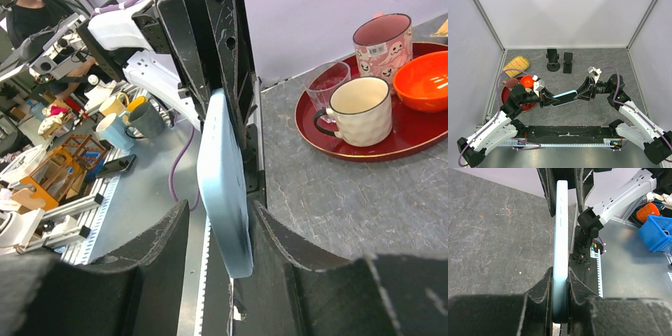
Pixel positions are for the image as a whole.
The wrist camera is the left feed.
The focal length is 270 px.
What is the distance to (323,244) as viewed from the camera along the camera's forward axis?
41.0cm

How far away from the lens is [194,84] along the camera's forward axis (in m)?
0.215

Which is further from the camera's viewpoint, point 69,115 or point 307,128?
point 69,115

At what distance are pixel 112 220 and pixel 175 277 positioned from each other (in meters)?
0.691

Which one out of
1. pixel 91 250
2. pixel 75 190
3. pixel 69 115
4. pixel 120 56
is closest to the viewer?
pixel 120 56

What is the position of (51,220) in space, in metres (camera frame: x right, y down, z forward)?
(-0.550, 0.169, 0.874)

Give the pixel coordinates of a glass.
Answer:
(328, 80)

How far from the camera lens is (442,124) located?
0.421 m

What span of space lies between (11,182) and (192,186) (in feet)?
7.500

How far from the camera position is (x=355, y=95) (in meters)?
0.460

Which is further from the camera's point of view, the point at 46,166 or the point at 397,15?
the point at 46,166

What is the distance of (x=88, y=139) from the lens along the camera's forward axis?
9.529 ft

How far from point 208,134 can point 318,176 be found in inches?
15.20

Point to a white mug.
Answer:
(360, 109)

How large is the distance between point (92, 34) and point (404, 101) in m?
0.545

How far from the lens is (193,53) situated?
210 mm

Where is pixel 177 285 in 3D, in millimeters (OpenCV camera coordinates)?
(-17, 45, 104)

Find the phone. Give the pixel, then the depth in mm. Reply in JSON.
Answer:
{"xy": [223, 182], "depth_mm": 118}

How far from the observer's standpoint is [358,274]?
3.7cm

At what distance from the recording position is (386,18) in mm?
469
